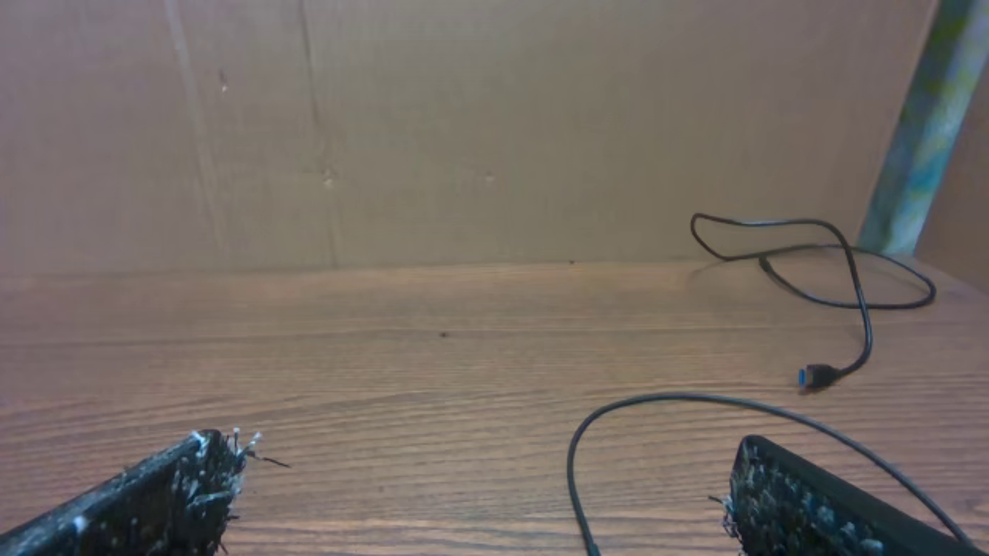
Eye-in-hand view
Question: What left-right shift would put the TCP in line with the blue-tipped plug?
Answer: 0.266 m right

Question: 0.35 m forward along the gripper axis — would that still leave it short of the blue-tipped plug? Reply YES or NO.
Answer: NO

